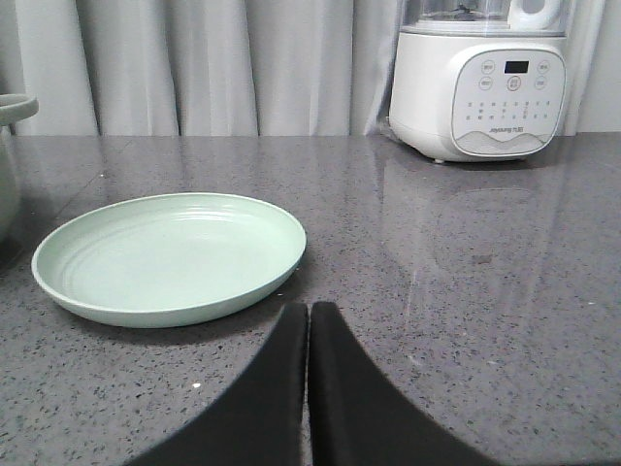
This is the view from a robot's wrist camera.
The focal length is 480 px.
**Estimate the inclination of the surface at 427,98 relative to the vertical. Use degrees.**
0

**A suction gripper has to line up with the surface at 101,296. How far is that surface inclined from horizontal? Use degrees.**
4

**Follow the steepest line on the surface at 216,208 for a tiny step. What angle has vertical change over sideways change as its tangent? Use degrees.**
29

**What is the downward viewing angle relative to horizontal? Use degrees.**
25

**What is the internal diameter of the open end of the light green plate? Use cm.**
19.2

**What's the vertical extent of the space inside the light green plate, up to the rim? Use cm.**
2.1

